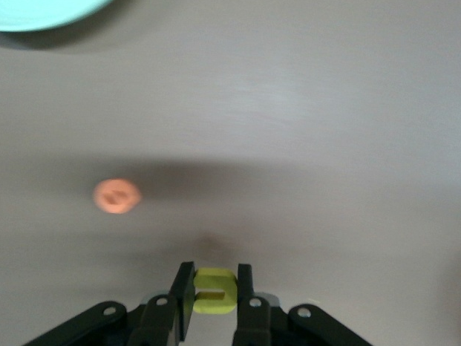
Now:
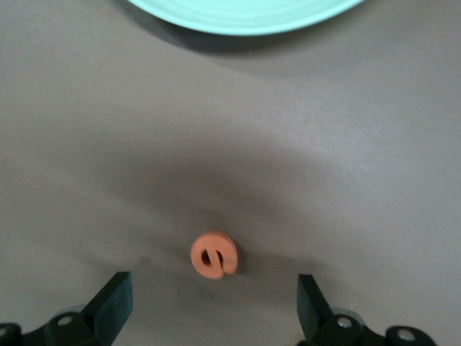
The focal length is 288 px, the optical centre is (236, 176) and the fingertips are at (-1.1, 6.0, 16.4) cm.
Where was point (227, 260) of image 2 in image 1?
[130, 194]
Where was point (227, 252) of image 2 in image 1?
[126, 188]
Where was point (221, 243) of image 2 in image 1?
[117, 184]
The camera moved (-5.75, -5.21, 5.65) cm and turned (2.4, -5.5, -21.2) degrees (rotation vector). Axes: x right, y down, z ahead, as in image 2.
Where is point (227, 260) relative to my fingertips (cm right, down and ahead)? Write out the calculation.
Same point in image 1: (130, 194)
Lens distortion: small
Without the rotation = (130, 194) rotated by (-2.4, 5.5, 21.2) degrees = (158, 172)
Disparity in y = 172 - 260 = -88 px
Pixels from centre = 172 - 176 = -4 px
Depth = (focal length × move down - pixels from centre × move ahead) / disparity = (288 × (-5.21) - (-4) × 5.65) / (-88) = (-1500.48 - (-22.6)) / (-88) = -1477.88 / (-88) = 16.8 cm
Right of the camera = (x - centre x) × depth / focal length = (227 - 236) × 16.8 / 288 = -0.5 cm
Down from the camera = (y - centre y) × depth / focal length = (260 - 176) × 16.8 / 288 = 4.9 cm
Offset = (right, down, depth) - fingertips = (-0.5, 4.9, 16.8) - (-1.1, 6.0, 16.4) = (0.6, -1.1, 0.4) cm
Between the fingers? maybe
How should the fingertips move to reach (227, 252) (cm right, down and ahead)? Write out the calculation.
Same point in image 1: (126, 188)
Lens distortion: small
Without the rotation = (126, 188) rotated by (-2.4, 5.5, 21.2) degrees = (157, 165)
Disparity in y = 165 - 252 = -87 px
Pixels from centre = 165 - 176 = -11 px
Depth = (focal length × move down - pixels from centre × move ahead) / disparity = (288 × (-5.21) - (-11) × 5.65) / (-87) = (-1500.48 - (-62.15)) / (-87) = -1438.33 / (-87) = 16.5 cm
Right of the camera = (x - centre x) × depth / focal length = (227 - 236) × 16.5 / 288 = -0.5 cm
Down from the camera = (y - centre y) × depth / focal length = (252 - 176) × 16.5 / 288 = 4.4 cm
Offset = (right, down, depth) - fingertips = (-0.5, 4.4, 16.5) - (-1.1, 6.0, 16.4) = (0.6, -1.6, 0.1) cm
Between the fingers? maybe
